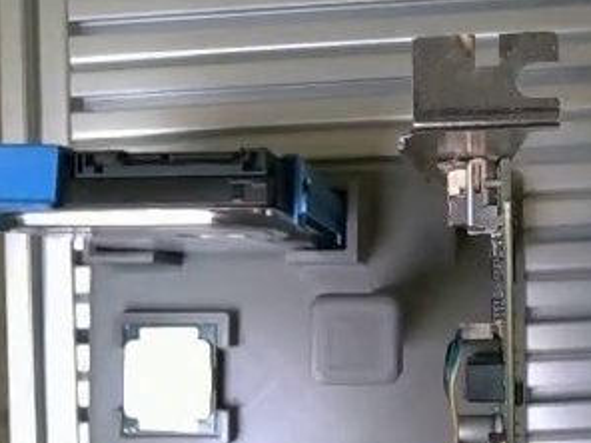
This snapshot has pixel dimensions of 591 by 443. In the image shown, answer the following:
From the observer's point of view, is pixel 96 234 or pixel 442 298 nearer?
pixel 96 234

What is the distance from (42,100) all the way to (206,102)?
0.087 metres

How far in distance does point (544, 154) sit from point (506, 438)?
269 mm

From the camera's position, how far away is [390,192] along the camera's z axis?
392 mm

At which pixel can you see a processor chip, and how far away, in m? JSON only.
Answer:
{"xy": [168, 376], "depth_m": 0.391}

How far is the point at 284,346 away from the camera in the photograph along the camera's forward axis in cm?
39.6

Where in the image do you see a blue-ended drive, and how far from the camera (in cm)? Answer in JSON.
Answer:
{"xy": [152, 196], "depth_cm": 25.7}

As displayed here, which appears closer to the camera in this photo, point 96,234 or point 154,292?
point 96,234

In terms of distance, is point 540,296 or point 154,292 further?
point 154,292

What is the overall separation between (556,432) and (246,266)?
176mm

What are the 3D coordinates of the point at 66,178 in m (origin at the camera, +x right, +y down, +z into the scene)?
(-0.071, -0.013, 0.262)

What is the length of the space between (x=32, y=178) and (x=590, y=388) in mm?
271

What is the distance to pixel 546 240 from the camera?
38.3cm

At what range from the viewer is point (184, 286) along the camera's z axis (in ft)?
1.336

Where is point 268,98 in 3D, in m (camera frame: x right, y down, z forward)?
(-0.013, -0.063, 0.416)

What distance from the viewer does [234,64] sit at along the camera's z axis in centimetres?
41.9

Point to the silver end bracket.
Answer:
[482,102]

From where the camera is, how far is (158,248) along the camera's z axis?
0.366 m

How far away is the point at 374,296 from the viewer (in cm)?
25.3

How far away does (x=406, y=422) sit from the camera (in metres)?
0.381
